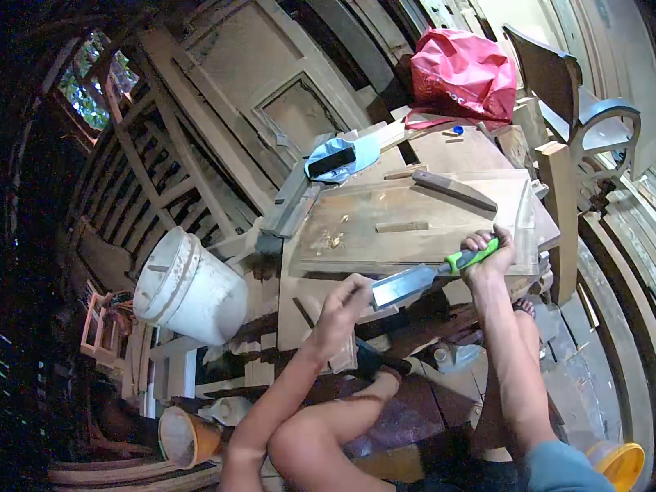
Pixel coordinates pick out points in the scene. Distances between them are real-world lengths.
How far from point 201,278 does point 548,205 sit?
1.081 m

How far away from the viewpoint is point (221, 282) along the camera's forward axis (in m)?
0.669

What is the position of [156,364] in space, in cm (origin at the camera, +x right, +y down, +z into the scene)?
(-90.5, 61.3, 98.9)

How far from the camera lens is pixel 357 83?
3.382ft

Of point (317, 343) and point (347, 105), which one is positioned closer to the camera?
point (317, 343)

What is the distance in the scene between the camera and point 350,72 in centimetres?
100.2

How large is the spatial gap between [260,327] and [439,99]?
0.911 meters

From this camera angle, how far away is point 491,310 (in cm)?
29.3

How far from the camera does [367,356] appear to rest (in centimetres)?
61.6

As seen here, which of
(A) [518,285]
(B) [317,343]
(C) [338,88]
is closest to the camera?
(B) [317,343]

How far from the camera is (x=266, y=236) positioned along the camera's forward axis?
823 mm

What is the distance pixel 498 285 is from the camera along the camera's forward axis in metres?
0.304

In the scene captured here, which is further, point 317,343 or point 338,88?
point 338,88

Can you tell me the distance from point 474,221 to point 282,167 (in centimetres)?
78.2

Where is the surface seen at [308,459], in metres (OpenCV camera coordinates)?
(-0.029, 0.279, 0.241)

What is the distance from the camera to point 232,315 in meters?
0.699

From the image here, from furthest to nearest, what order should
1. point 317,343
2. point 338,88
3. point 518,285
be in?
point 338,88, point 518,285, point 317,343

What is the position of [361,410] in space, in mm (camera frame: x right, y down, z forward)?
(57, 297, 383)

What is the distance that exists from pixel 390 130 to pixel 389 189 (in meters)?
0.291

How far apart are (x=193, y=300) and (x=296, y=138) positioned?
30.33 inches

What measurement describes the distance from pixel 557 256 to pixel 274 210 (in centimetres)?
100.3

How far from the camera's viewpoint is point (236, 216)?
120.4 cm
